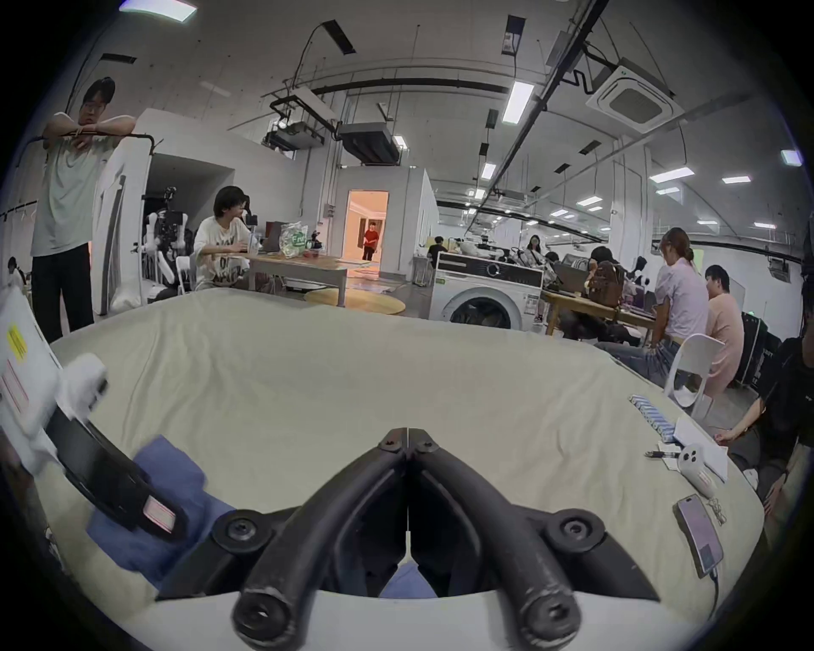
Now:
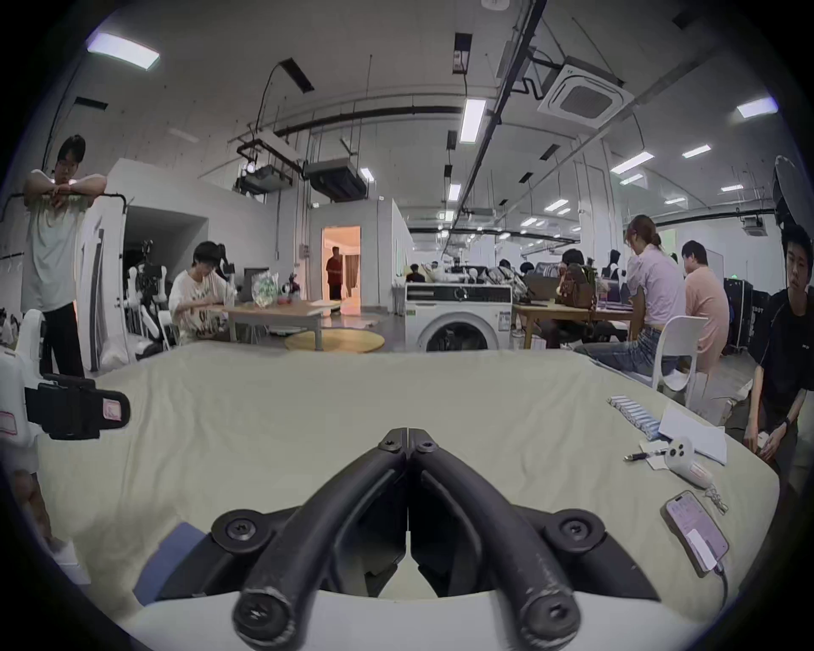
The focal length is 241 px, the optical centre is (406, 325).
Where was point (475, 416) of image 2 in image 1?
[510, 391]
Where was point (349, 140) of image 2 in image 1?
[386, 105]
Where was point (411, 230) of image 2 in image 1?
[438, 203]
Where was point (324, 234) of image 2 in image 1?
[351, 196]
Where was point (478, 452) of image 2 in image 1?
[515, 425]
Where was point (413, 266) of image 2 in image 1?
[438, 238]
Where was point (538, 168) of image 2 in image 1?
[576, 161]
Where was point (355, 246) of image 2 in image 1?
[381, 211]
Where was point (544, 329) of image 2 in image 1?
[564, 321]
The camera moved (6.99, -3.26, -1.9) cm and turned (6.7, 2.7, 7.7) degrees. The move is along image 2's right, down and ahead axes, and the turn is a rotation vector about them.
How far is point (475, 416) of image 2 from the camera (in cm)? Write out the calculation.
In image 1: (510, 391)
Lens distortion: too large to triangulate
Depth: about 48.7 cm
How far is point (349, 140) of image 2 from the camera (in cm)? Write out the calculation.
In image 1: (386, 105)
Lens distortion: too large to triangulate
Depth: about 525.3 cm
